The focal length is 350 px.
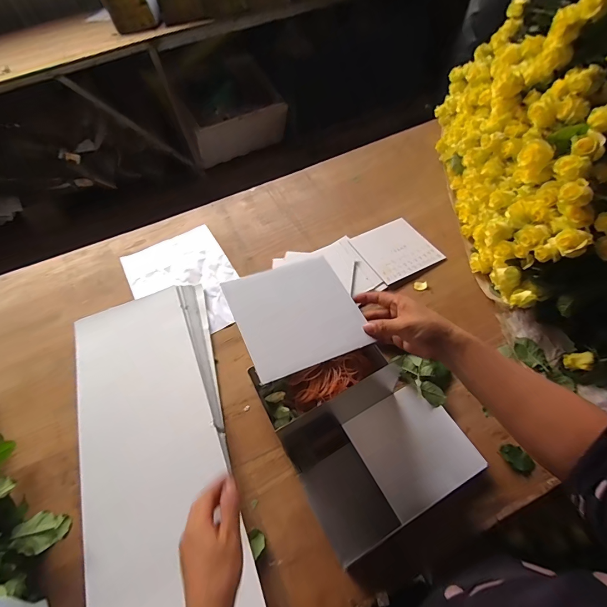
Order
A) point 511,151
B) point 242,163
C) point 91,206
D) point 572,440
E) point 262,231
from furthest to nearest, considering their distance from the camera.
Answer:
point 242,163 > point 91,206 > point 262,231 > point 511,151 > point 572,440

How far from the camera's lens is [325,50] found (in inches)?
80.51

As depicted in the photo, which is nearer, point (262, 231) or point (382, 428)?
point (382, 428)

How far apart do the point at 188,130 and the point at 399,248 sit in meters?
1.555

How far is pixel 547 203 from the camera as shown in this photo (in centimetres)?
58.8

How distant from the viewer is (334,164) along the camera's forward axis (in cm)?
101.0

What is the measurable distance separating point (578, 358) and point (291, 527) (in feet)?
1.762

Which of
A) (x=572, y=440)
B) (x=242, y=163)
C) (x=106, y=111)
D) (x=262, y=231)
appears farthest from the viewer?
(x=242, y=163)

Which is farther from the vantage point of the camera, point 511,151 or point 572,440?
point 511,151

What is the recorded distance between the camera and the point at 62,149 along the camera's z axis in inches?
65.54

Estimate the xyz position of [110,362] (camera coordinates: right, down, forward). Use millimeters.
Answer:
(-359, 109, 650)

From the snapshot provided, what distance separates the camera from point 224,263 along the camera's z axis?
2.672 ft

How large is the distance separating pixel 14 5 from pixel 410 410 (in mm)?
2662

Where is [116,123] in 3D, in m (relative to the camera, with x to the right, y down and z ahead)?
(-0.902, -0.867, 1.679)

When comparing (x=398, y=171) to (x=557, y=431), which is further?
(x=398, y=171)

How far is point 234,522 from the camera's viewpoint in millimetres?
339

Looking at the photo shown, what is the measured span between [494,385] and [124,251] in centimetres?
85.0

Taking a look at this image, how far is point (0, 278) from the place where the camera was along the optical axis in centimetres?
86.0

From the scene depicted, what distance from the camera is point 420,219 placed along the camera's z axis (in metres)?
0.863

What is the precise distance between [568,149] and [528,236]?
0.147 metres

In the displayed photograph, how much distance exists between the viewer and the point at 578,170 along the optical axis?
1.688 ft

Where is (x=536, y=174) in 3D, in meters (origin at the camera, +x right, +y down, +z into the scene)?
(0.400, -0.222, 0.599)

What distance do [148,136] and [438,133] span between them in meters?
1.430
